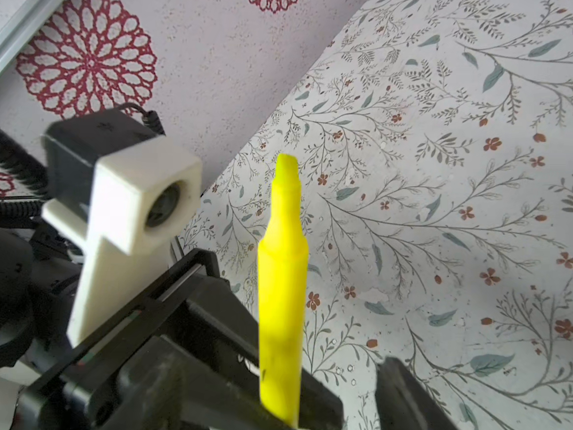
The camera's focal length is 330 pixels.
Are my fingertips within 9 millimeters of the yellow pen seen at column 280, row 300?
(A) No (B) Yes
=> (A)
